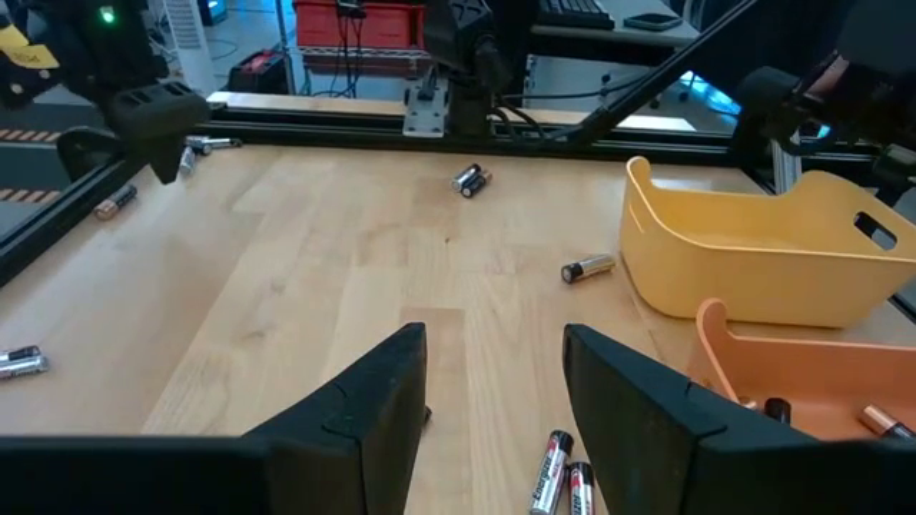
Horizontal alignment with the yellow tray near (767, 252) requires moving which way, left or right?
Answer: right
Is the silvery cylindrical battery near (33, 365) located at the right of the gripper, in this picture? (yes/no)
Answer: no
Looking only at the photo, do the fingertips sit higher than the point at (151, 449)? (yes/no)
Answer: yes
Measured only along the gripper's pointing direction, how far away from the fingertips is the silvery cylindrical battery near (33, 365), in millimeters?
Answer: about 149 millimeters
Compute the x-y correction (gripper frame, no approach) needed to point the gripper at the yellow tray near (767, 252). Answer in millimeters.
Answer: 194 millimeters to the right, 44 millimeters down
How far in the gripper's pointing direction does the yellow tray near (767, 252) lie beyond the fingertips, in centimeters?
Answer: about 19.7 centimeters
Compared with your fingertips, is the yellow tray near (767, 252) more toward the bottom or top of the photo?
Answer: top
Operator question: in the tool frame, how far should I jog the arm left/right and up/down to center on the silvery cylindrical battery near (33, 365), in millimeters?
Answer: 277 millimeters to the left, 102 millimeters down
